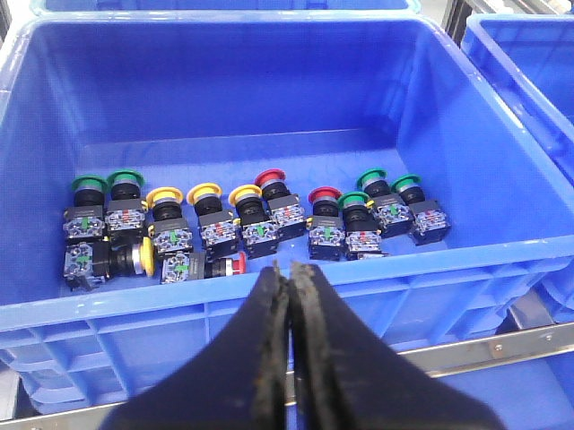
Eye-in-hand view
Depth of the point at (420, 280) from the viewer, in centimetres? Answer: Estimated at 29.8 centimetres.
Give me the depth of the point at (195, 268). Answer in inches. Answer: About 16.1 inches from the camera.
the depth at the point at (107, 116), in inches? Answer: 20.2 inches, roughly.
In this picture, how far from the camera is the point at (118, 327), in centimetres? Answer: Somewhere near 26.1 centimetres.
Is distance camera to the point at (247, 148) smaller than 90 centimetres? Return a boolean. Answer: true
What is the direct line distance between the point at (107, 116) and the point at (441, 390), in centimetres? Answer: Roughly 51.9 centimetres in a straight line.
